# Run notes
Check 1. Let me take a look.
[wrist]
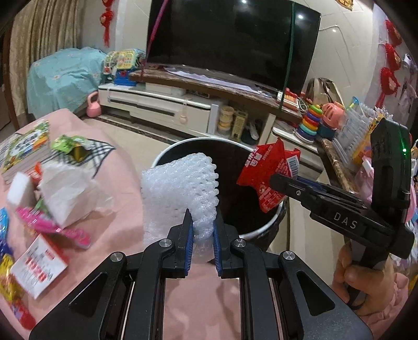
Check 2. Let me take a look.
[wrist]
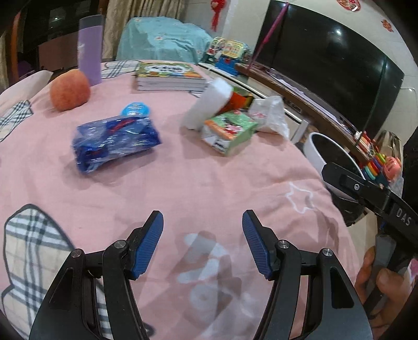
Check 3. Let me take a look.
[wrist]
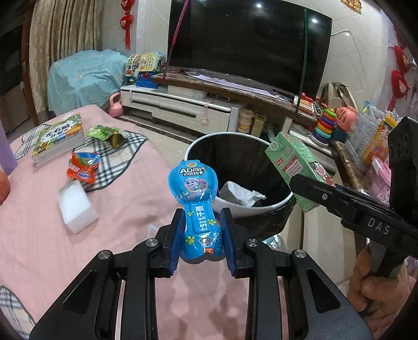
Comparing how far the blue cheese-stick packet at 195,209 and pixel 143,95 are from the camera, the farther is pixel 143,95.
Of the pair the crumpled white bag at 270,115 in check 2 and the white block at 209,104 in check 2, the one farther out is the crumpled white bag.
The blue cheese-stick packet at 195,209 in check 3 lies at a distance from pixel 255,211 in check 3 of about 11 cm.
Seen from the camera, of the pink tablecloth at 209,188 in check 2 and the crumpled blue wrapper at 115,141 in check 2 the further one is the pink tablecloth.
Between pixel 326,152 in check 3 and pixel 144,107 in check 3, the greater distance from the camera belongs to pixel 144,107 in check 3.
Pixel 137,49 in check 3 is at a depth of 126 cm.
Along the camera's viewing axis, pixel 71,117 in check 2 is 20 cm out.
